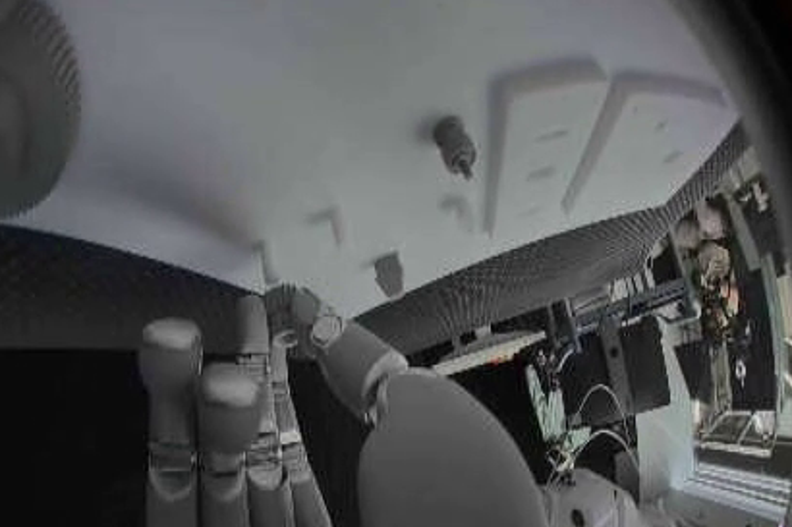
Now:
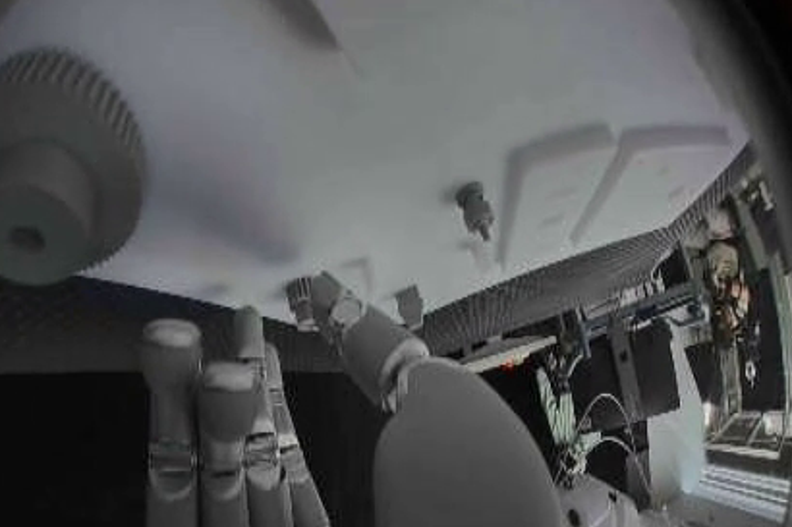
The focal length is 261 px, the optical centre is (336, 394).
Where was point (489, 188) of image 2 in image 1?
[470, 124]
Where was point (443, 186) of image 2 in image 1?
[416, 118]
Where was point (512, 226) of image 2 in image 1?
[499, 178]
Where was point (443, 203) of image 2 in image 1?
[418, 140]
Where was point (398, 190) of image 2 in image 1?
[365, 120]
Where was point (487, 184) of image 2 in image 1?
[468, 119]
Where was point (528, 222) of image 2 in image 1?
[516, 175]
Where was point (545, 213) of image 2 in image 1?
[535, 164]
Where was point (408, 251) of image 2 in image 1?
[383, 206]
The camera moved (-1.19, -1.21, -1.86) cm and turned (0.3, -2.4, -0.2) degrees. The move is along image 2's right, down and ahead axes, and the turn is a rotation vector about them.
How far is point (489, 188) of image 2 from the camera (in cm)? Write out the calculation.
Same point in image 1: (470, 124)
Lens distortion: too large to triangulate
Depth ≈ 9.5 cm
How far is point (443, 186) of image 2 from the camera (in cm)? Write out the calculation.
Same point in image 1: (416, 118)
Lens distortion: too large to triangulate
Depth ≈ 9.3 cm
